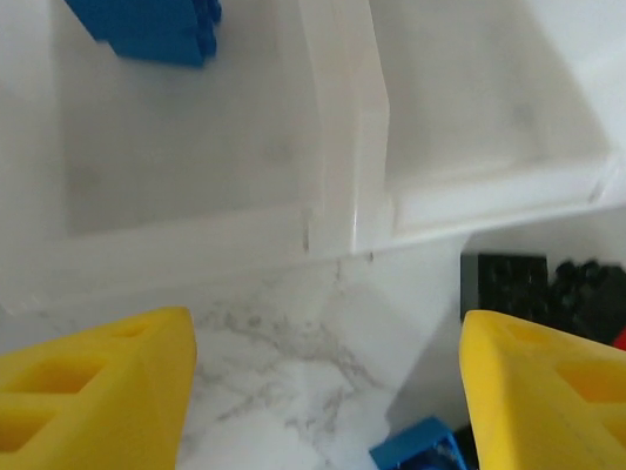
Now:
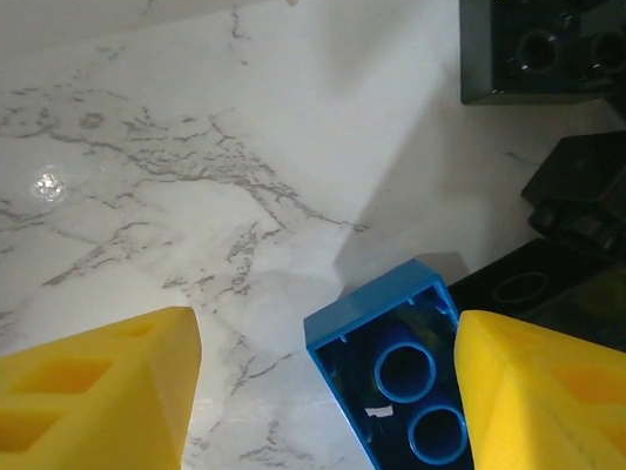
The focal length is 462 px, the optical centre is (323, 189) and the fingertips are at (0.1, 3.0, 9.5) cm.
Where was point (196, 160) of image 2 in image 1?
[311, 347]
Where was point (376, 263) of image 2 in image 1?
[410, 416]
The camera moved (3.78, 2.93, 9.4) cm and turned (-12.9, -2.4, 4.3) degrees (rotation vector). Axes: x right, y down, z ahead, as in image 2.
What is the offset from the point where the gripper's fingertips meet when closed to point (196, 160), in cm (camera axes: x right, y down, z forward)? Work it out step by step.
Same point in image 1: (311, 347)
Lens distortion: small
Without the rotation = (311, 347) rotated by (12.9, 2.4, -4.3) degrees = (338, 237)
Parallax in x = 338 - 196 = 142 px
Pixels from centre = 338 - 323 = 15 px
Depth = (focal length * move right - pixels from centre * move ahead) / parallax = (462 * 3.78 - 15 * 9.4) / 142 = (1746.36 - 141) / 142 = 1605.36 / 142 = 11.3 cm
Right of the camera = (x - centre x) * depth / focal length = (196 - 323) * 11.3 / 462 = -3.1 cm
Down from the camera = (y - centre y) * depth / focal length = (160 - 189) * 11.3 / 462 = -0.7 cm
Offset = (right, down, depth) - fingertips = (-3.1, -0.7, 11.3) - (0.1, 3.0, 9.5) = (-3.2, -3.7, 1.8) cm
Would closing now pinch that exact spot? no
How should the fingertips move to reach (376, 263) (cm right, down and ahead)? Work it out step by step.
Same point in image 1: (410, 416)
Lens distortion: small
Without the rotation = (410, 416) rotated by (12.9, 2.4, -4.3) degrees = (435, 292)
Parallax in x = 435 - 376 = 59 px
Pixels from centre = 435 - 323 = 112 px
Depth = (focal length * move right - pixels from centre * move ahead) / parallax = (462 * 3.78 - 112 * 9.4) / 59 = (1746.36 - 1052.8) / 59 = 693.56 / 59 = 11.8 cm
Right of the camera = (x - centre x) * depth / focal length = (376 - 323) * 11.8 / 462 = 1.4 cm
Down from the camera = (y - centre y) * depth / focal length = (263 - 189) * 11.8 / 462 = 1.9 cm
Offset = (right, down, depth) - fingertips = (1.4, 1.9, 11.8) - (0.1, 3.0, 9.5) = (1.3, -1.1, 2.3) cm
Would closing now pinch that exact spot? no
